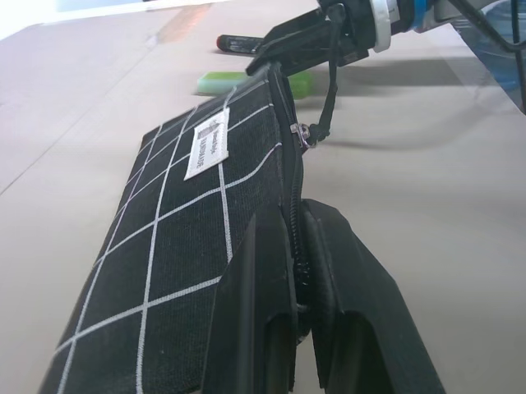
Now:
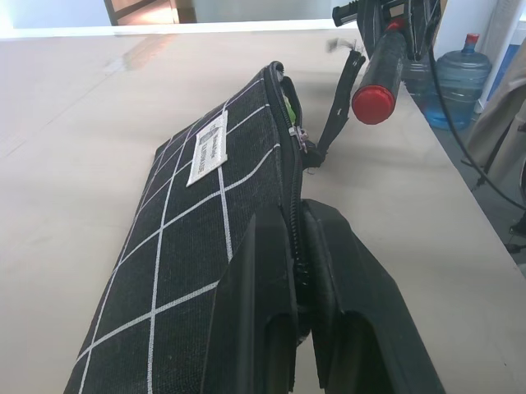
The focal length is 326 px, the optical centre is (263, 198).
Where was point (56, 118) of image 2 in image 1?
[97, 96]
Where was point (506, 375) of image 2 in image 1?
out of view
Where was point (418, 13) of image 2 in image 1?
out of view
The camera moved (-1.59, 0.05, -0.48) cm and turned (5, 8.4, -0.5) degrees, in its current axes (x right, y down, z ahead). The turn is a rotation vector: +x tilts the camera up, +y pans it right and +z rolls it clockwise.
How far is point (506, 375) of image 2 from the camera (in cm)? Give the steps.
Match in image 1: out of view, so can't triangulate
Depth by eye ≈ 14.3 cm
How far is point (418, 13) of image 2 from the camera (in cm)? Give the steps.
Match in image 1: out of view, so can't triangulate
Depth by eye ≈ 21.1 cm
